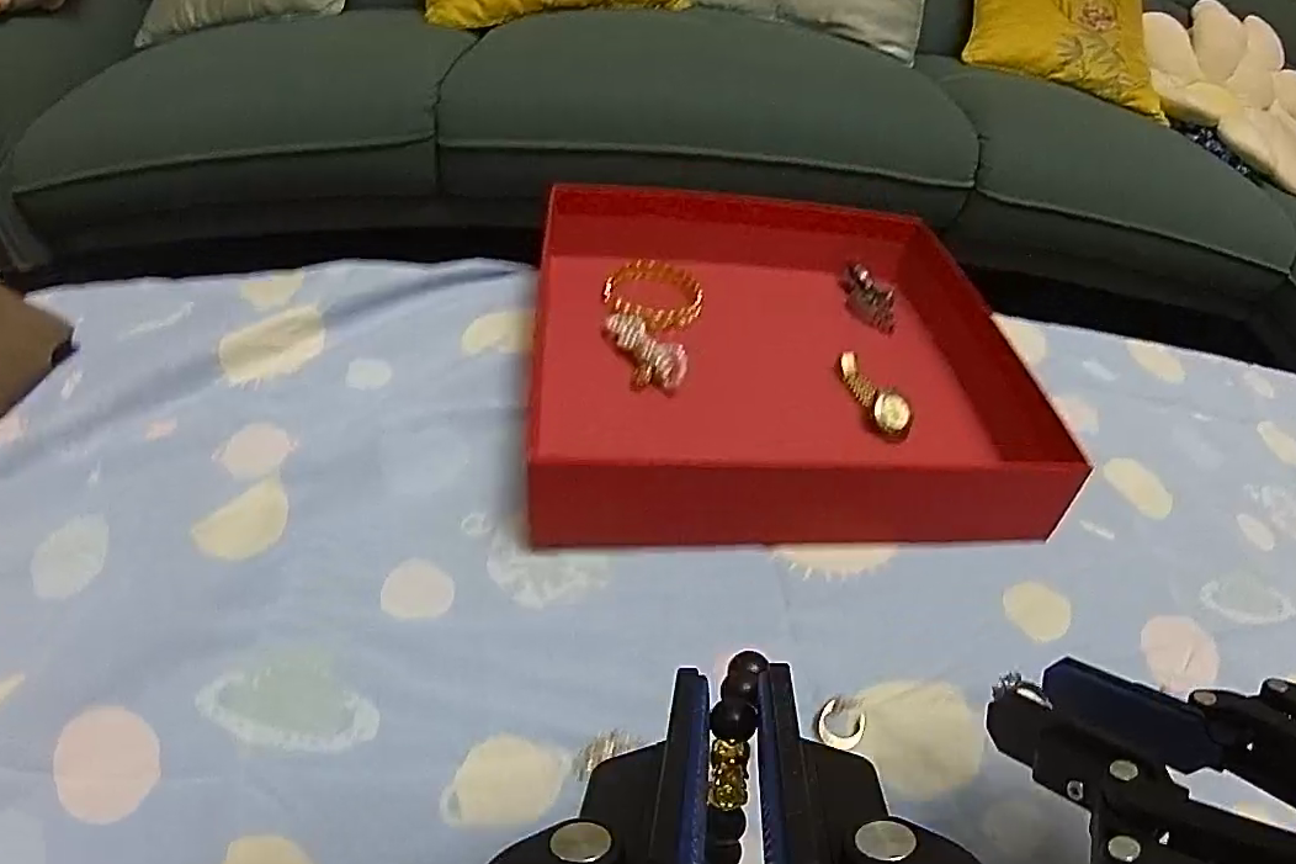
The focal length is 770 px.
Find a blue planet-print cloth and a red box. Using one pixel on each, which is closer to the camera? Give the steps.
Blue planet-print cloth: at (226, 636), depth ≈ 23.5 cm
Red box: at (657, 464), depth ≈ 26.8 cm
Compare the depths: 23.5 < 26.8
Closer: blue planet-print cloth
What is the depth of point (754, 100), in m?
0.847
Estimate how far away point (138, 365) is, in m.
0.313
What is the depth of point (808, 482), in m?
0.288
